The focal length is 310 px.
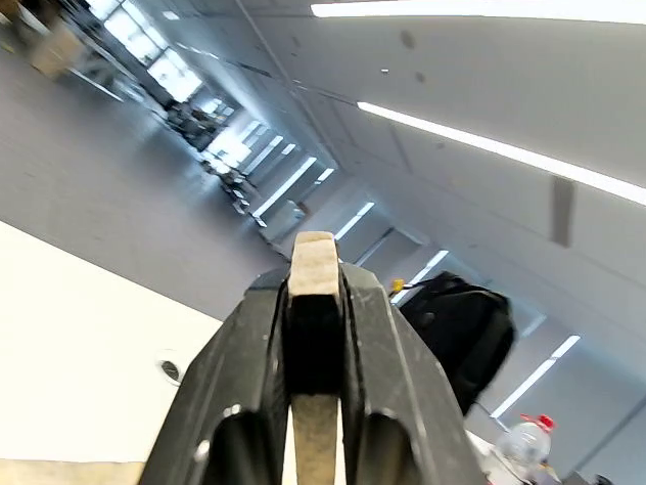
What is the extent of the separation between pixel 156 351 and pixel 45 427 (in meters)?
0.15

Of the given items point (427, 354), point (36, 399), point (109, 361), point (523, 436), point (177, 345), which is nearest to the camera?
point (427, 354)

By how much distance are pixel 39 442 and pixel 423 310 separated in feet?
2.23

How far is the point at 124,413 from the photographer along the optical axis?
0.27 meters

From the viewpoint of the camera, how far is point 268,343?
0.06 meters

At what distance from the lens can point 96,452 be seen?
0.23 m

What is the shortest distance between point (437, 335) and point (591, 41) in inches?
80.25

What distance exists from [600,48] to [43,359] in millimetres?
2524

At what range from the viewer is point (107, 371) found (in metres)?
0.29

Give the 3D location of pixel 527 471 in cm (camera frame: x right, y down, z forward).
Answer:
(44.3, 49.4, 64.4)

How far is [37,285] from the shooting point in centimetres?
30.4

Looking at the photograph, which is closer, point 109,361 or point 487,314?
point 109,361

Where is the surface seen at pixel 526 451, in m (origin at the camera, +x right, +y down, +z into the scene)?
(0.447, 0.458, 0.656)

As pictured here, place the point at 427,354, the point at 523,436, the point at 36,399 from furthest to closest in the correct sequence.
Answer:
1. the point at 523,436
2. the point at 36,399
3. the point at 427,354

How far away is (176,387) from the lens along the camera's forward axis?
1.129 ft

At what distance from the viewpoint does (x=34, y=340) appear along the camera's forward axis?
257mm

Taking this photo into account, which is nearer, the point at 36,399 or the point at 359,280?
the point at 359,280

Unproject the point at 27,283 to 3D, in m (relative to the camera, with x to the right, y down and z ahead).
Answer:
(-0.286, 0.040, 0.296)

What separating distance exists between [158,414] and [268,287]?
309 millimetres

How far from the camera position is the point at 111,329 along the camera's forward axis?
0.34 metres

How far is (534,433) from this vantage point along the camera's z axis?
666 millimetres
